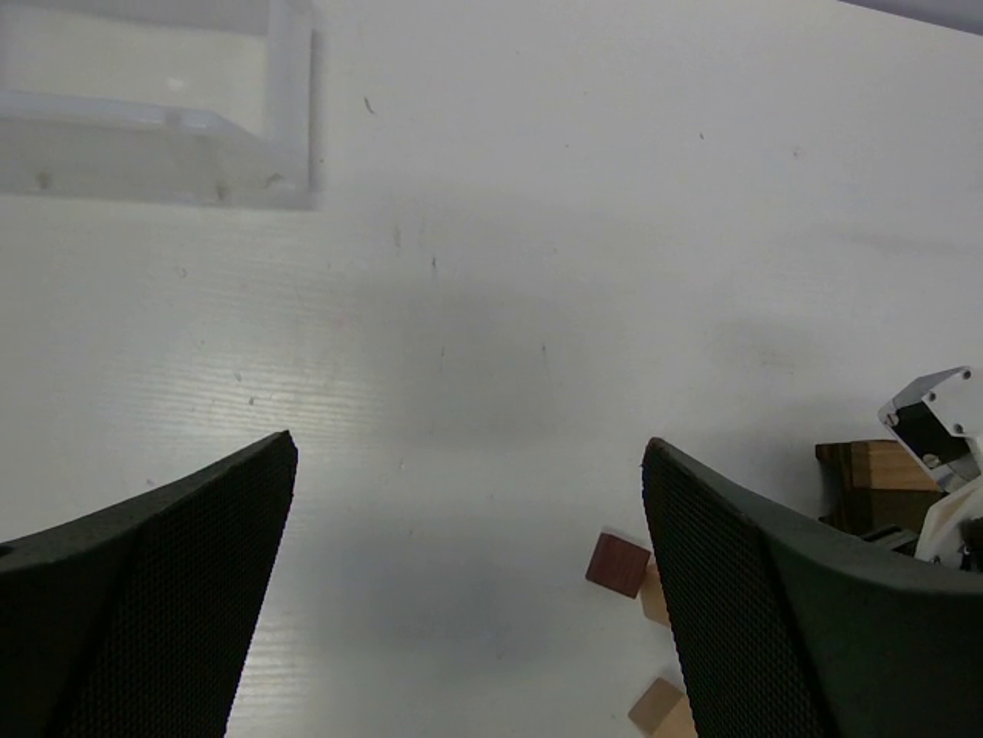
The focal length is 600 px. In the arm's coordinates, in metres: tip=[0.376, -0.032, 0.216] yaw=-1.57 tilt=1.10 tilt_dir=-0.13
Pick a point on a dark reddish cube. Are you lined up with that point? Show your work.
Dark reddish cube: pixel (619, 561)
Where the gripper would land, going straight down: (395, 473)
Offset right in the image: about 0.133 m
Offset up in the image: about -0.049 m
Image right, in the arm's axes = (cos(yaw), sin(yaw)) = (cos(-1.57), sin(-1.57)) = (0.001, -1.000)
Image up, in the arm's axes = (-sin(yaw), cos(yaw)) = (1.000, 0.001)
Move = offset right * image right + offset up * image up = 0.133 * (0.001, -1.000) + (-0.049) * (1.000, 0.001) = (-0.049, -0.133) m
Goal = tip + move = (0.376, -0.032) + (-0.049, -0.133) = (0.327, -0.165) m
Distance to move = sqrt((-0.049)^2 + (-0.133)^2) = 0.142 m
Lined up (within 0.02 m)? 0.142 >= 0.02, so no
